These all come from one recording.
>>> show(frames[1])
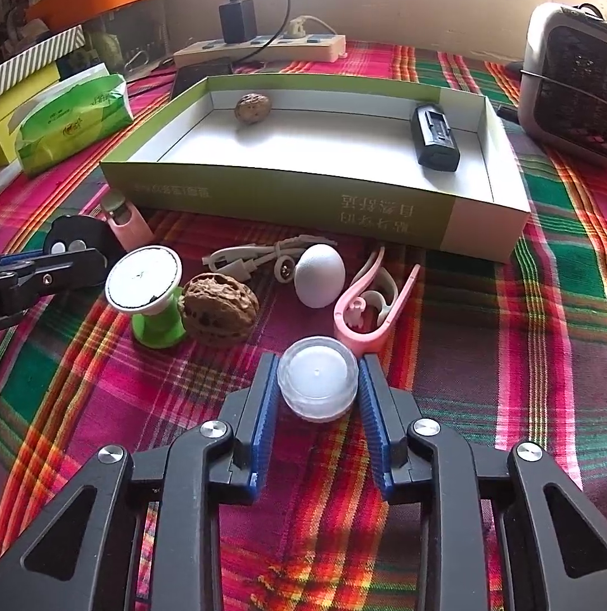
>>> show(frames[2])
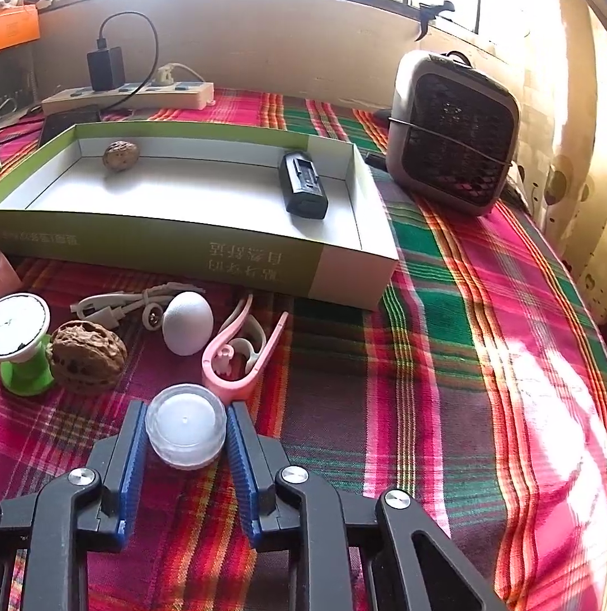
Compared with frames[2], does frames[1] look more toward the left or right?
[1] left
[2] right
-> 1
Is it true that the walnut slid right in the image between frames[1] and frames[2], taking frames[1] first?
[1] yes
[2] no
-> 2
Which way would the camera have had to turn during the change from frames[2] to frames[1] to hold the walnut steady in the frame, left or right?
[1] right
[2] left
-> 1
